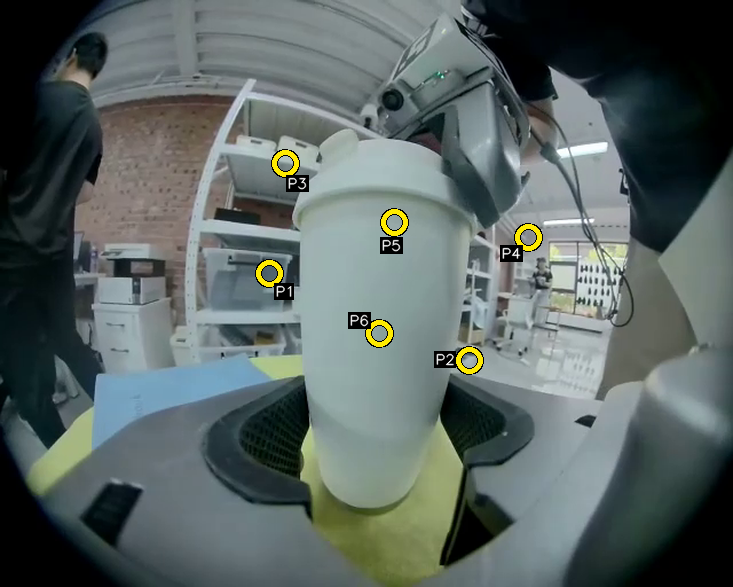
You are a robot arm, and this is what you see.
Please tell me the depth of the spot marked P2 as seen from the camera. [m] Close to 1.749 m.
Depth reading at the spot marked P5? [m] Roughly 0.046 m.
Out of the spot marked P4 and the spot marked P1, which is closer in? It looks like the spot marked P1 is nearer.
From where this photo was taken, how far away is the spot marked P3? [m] It's 0.754 m away.
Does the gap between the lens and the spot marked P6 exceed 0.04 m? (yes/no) Yes
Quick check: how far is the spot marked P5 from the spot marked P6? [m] Best guess: 0.032 m.
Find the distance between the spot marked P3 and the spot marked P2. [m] Roughly 2.378 m in a straight line.
